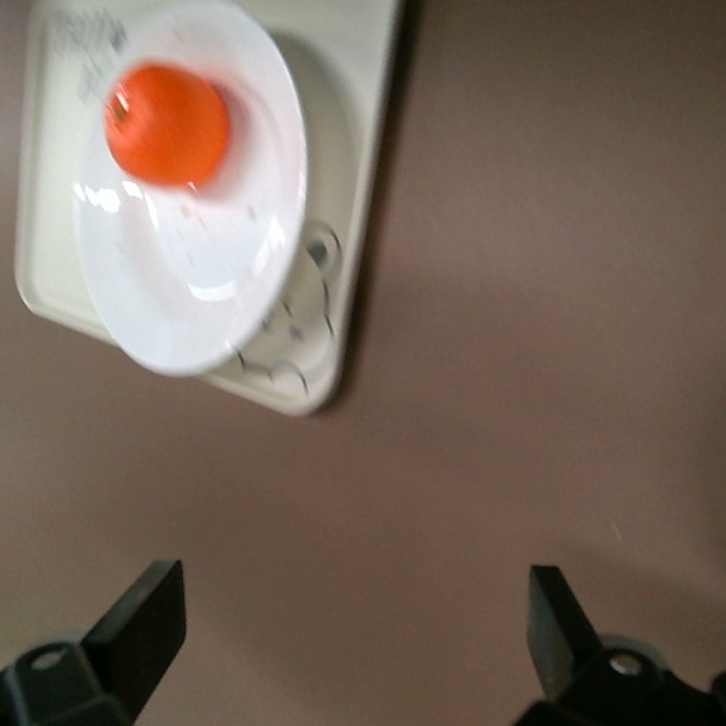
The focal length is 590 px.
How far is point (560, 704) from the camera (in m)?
0.089
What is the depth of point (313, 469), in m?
0.359
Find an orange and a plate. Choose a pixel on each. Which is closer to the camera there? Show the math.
Orange: pixel (167, 124), depth: about 33.8 cm
Plate: pixel (200, 288), depth: about 40.4 cm
Depths: 33.8 < 40.4
Answer: orange
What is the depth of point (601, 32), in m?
0.252
